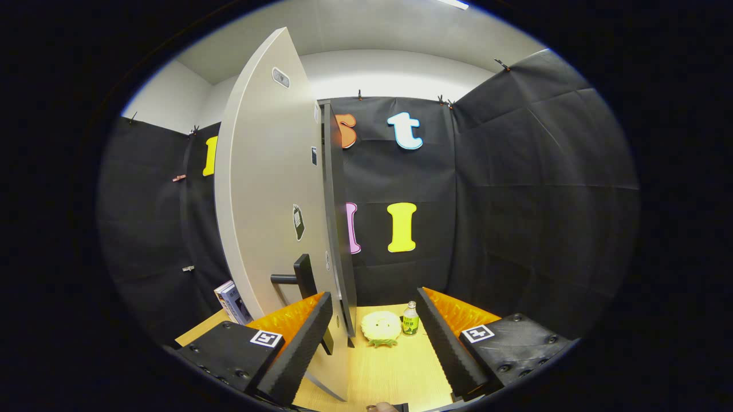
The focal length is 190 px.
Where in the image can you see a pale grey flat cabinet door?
[270, 189]

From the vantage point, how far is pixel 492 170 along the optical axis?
0.743 metres

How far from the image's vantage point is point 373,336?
53.2 centimetres

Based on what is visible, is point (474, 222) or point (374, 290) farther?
point (374, 290)

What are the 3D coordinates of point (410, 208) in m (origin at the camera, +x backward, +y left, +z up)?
(-1.003, -0.217, 0.031)

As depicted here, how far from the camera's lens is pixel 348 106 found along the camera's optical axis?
35.54 inches

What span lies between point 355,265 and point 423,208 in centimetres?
52.4

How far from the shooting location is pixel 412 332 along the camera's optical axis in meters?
0.575

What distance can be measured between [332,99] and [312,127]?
781 mm

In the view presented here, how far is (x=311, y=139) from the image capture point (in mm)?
341

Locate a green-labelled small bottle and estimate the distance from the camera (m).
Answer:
[409,320], 0.571 m

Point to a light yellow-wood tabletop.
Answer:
(394,367)

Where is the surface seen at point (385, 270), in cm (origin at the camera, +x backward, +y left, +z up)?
(-102.4, -8.1, -37.2)

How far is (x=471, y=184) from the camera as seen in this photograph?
91.1cm

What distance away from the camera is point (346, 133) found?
2.948 feet

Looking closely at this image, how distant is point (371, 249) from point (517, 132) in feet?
3.244

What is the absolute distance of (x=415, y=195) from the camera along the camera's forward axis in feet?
3.280

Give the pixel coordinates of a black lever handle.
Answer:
(295, 278)

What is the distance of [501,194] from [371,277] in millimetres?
850
